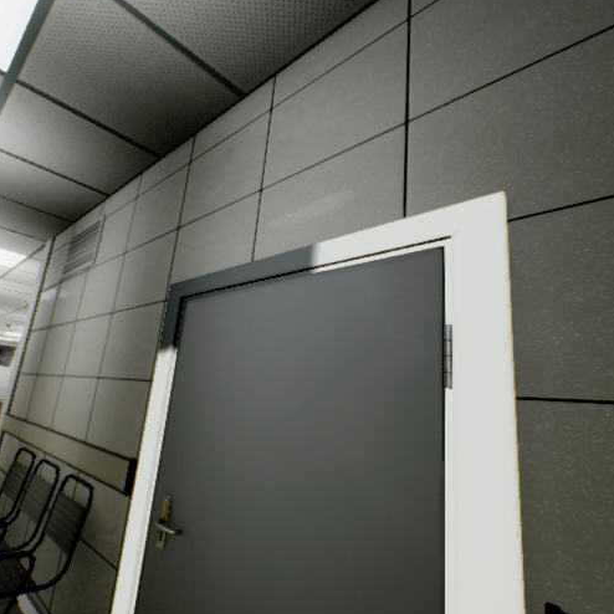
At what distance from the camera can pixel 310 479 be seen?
1.37 meters

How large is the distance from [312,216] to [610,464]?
1.26 meters

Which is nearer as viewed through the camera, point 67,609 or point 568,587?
point 568,587

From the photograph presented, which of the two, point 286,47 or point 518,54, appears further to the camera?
point 286,47

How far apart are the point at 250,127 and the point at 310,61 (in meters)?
0.47

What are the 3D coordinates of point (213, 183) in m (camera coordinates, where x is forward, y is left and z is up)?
(2.38, 0.57, 0.75)

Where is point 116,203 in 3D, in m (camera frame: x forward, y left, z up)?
(3.55, 1.74, 0.95)

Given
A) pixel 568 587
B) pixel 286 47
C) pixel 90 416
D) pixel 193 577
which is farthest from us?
pixel 90 416

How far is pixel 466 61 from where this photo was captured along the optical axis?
136 cm

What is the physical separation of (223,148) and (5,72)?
1353 millimetres

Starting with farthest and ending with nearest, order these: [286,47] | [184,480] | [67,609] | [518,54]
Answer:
[67,609], [286,47], [184,480], [518,54]

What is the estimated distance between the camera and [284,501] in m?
1.42

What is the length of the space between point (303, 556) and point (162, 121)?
259 cm

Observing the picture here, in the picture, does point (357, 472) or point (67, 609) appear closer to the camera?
point (357, 472)

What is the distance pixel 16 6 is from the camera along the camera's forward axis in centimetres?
186

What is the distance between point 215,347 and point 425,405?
111cm

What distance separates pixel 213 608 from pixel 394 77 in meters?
2.18

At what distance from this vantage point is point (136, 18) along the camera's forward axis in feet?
6.20

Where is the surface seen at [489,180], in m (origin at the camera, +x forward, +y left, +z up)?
(1.20, -0.54, 0.38)

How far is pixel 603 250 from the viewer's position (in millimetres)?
971

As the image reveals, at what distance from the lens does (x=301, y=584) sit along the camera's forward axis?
1294 millimetres

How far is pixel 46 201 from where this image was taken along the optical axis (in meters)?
3.88

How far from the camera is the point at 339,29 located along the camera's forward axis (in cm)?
188
